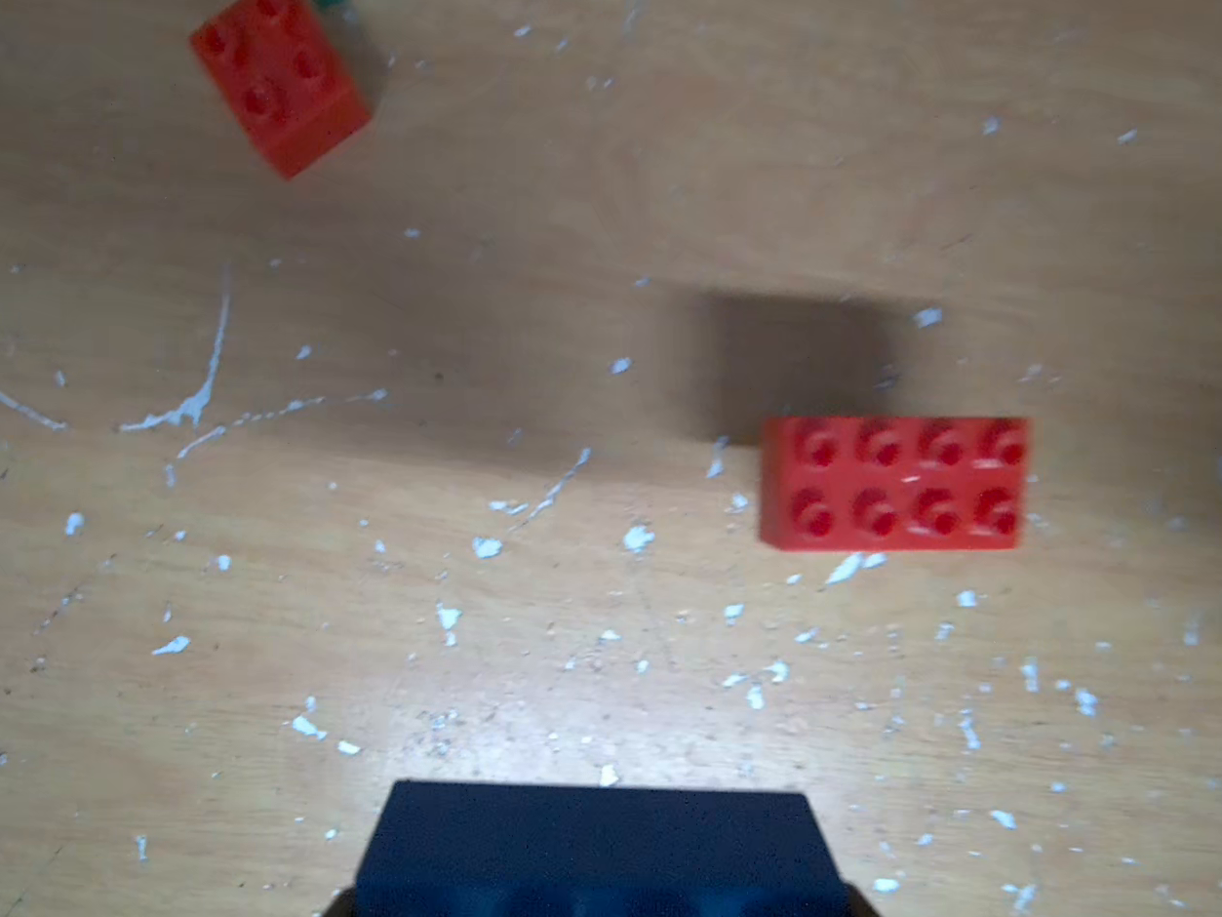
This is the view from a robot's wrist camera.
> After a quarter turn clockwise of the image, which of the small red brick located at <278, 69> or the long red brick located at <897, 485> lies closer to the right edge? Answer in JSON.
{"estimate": "the small red brick"}
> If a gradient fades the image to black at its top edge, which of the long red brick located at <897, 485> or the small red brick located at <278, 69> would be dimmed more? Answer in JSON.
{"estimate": "the small red brick"}
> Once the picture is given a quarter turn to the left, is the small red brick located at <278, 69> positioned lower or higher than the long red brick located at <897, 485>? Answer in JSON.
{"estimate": "lower"}
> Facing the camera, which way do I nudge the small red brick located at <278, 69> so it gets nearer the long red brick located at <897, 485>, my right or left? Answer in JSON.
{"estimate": "left"}
